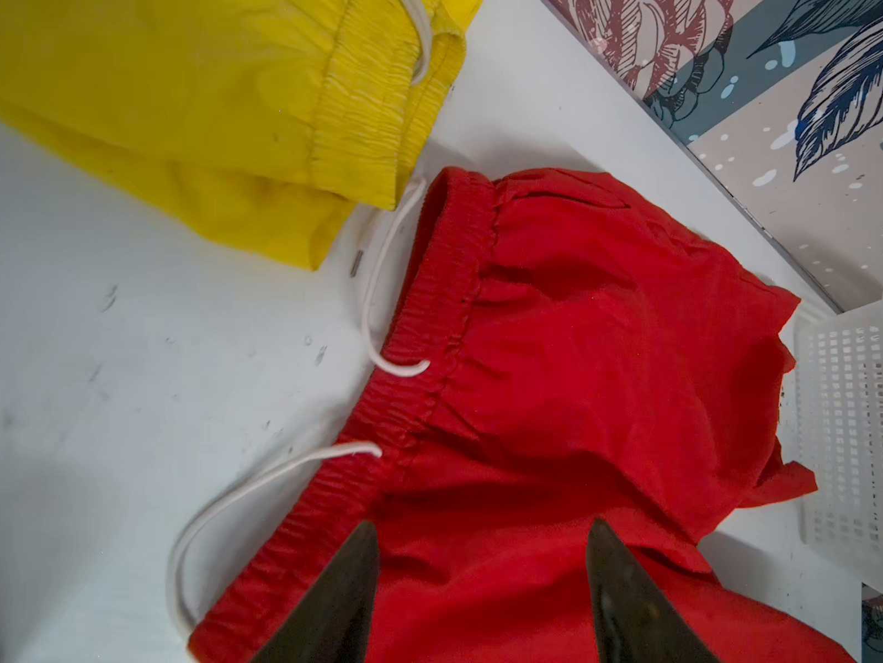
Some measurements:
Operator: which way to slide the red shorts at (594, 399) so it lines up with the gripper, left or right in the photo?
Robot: left
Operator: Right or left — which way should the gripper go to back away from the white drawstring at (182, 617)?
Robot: right
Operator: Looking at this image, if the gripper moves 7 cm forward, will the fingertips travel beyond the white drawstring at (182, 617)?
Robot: Yes
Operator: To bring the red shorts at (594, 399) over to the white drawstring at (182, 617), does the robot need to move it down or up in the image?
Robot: down
